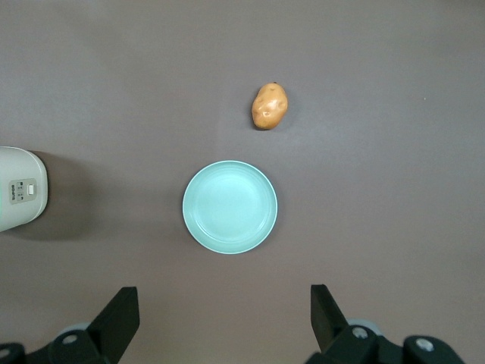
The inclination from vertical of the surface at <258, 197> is 84 degrees.
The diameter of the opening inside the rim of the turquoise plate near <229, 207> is 18.3 centimeters.
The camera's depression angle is 85 degrees.
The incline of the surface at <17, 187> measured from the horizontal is 87 degrees.
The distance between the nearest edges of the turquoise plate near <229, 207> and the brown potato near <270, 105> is 7.7 centimeters.
